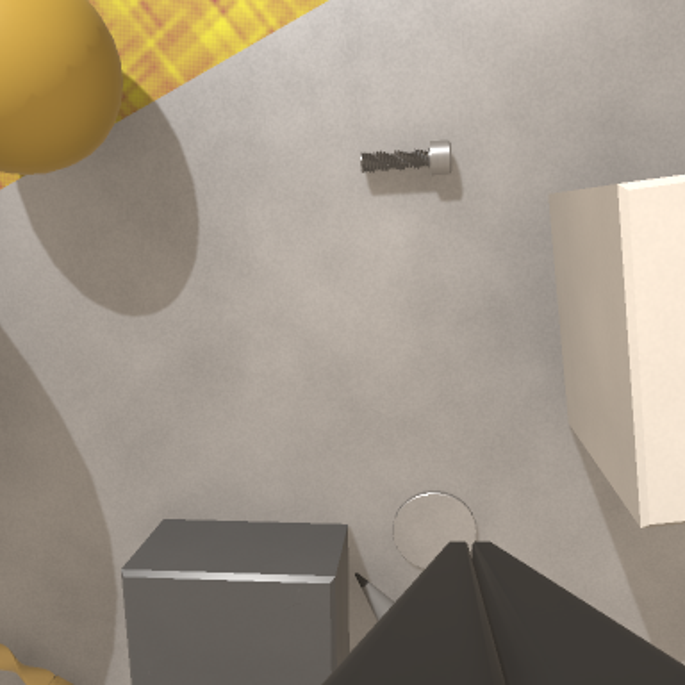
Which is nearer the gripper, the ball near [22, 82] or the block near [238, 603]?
Nearer: the block
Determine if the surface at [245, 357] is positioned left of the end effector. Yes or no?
yes
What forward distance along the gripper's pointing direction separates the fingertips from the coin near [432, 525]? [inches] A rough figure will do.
Roughly 2 inches ahead of the tips.
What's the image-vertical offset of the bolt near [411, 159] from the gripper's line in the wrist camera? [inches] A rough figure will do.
3 inches up relative to the gripper axis.
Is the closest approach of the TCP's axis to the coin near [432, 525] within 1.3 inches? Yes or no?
yes
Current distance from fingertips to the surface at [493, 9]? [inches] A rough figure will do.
5 inches from the fingertips.
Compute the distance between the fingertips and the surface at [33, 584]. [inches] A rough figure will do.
Distance is 5 inches.
